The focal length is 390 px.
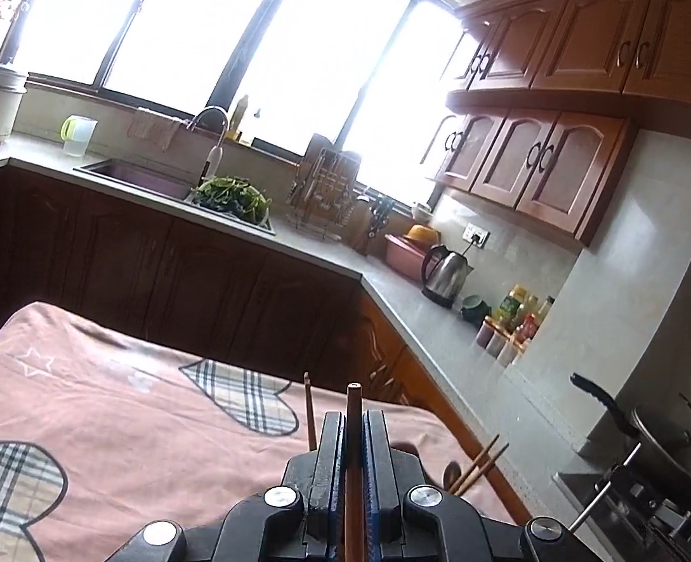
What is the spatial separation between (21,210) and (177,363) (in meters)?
1.088

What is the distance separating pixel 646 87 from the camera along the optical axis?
0.699 m

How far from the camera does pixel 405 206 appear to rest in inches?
84.16

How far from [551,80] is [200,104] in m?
1.595

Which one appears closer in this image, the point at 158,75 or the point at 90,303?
the point at 90,303

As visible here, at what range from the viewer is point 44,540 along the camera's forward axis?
20.7 centimetres

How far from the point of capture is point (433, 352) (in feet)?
3.259

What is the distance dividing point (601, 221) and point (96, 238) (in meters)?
1.607

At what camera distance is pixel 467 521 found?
0.067 meters

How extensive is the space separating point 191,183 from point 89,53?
1020 millimetres

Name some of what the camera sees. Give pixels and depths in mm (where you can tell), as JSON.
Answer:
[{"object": "brown wooden chopstick", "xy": [354, 541]}, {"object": "kettle", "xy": [448, 274], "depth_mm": 1597}, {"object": "pink tablecloth", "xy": [115, 414], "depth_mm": 401}, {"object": "wok", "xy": [673, 465]}, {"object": "sink", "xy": [146, 176], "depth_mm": 1467}]

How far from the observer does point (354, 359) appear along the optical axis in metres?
1.305

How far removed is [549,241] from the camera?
1402 mm

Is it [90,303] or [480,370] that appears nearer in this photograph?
[480,370]

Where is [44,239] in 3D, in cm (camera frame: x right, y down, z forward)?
(-107.0, -18.2, 109.3)

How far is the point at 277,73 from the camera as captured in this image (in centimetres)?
181.4

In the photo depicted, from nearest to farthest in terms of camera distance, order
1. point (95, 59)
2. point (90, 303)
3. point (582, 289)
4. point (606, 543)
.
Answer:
point (606, 543), point (582, 289), point (90, 303), point (95, 59)

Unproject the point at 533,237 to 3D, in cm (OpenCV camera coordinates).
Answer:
(77.7, -19.7, 149.4)
